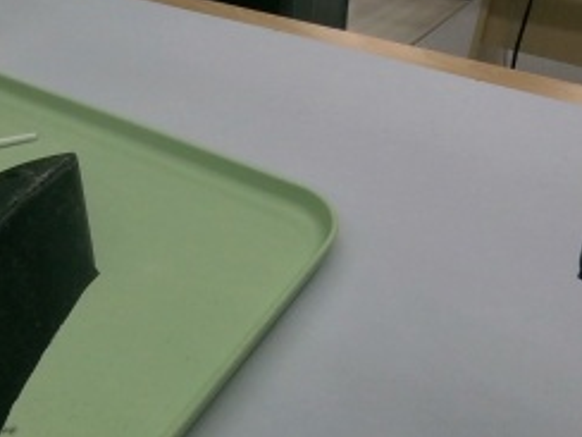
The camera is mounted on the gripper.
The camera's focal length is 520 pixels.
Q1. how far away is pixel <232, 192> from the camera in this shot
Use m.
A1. Around 0.288 metres

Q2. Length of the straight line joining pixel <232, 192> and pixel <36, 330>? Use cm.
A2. Around 21.2 centimetres

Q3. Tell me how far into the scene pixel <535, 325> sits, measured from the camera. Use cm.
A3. Around 22.3 centimetres

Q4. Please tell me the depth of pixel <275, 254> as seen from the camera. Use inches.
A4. Around 9.9 inches

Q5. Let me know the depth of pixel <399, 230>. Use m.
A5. Around 0.272 metres

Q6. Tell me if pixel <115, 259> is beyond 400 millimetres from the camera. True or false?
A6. False

